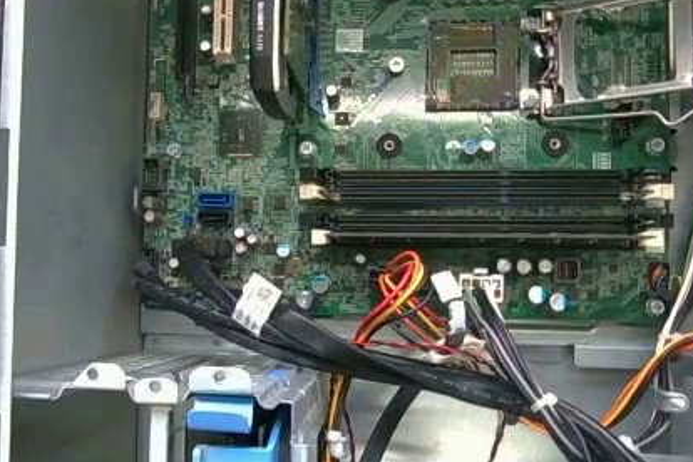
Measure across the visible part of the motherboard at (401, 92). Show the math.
Real size ≈ 21.8 cm
Opposite edges: (149, 92), (620, 92)
Apparent size = 620 - 149 = 471 px
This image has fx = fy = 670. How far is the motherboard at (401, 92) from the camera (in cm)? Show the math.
Depth = focal length × real size / apparent size = 670 × 21.8 / 471 = 31.0 cm
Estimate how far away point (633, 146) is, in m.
0.297
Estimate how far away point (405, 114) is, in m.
0.314
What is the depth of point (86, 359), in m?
0.259
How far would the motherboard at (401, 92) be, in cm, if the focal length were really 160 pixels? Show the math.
Depth = focal length × real size / apparent size = 160 × 21.8 / 471 = 7.4 cm
